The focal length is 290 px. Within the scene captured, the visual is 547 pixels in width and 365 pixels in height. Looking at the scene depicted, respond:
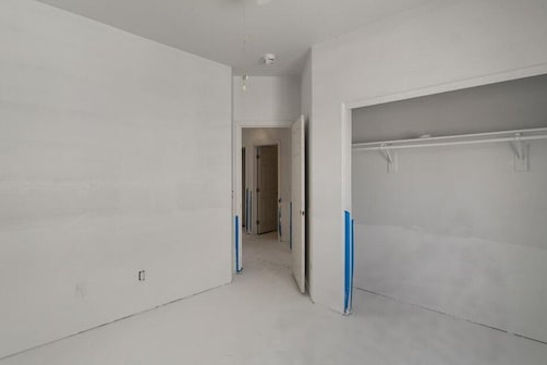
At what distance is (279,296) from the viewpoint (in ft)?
10.6

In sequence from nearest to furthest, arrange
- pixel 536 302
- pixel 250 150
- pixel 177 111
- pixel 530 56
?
pixel 530 56, pixel 536 302, pixel 177 111, pixel 250 150

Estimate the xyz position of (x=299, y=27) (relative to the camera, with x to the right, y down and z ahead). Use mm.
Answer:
(231, -1424, 2659)

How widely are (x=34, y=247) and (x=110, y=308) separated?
0.86 meters

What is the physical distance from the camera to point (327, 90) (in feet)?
9.69

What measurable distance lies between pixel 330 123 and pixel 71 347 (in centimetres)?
297

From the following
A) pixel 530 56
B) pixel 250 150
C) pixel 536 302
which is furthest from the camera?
pixel 250 150

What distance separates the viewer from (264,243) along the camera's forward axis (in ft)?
18.6

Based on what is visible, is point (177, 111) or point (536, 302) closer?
point (536, 302)

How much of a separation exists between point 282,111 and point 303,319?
2604mm

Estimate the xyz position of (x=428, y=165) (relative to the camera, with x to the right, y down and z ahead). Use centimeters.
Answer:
(158, -18, 302)

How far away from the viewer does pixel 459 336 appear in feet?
8.16

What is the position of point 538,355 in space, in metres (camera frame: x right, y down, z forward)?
(1.96, 1.28, 2.24)

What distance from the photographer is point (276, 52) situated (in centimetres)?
320

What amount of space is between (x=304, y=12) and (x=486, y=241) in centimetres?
256

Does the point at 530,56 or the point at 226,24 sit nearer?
the point at 530,56

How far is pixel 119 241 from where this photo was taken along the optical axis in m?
2.69

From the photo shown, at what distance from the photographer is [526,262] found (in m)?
2.48

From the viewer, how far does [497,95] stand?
2.62m

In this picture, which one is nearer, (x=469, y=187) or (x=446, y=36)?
(x=446, y=36)

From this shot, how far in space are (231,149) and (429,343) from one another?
2.87 m

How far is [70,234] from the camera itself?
240cm

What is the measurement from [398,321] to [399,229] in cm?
96
